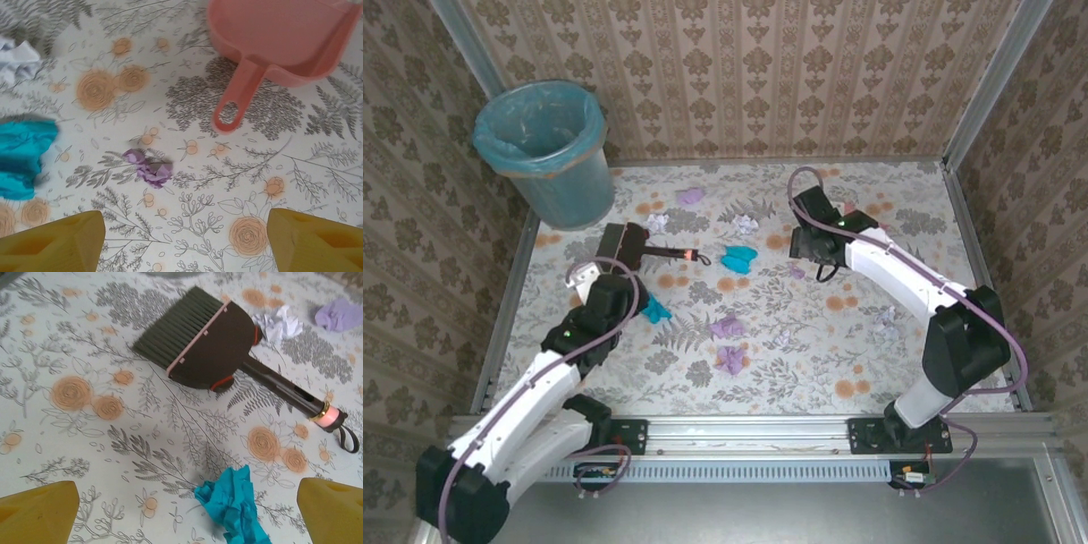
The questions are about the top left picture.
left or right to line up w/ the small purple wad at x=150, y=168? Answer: left
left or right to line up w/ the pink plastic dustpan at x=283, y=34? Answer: right
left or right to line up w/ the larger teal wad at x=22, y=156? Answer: left
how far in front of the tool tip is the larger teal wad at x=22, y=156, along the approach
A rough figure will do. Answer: 12 centimeters
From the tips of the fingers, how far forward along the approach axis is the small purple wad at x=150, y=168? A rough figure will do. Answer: 12 centimeters
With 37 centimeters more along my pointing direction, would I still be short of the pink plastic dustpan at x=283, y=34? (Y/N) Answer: N
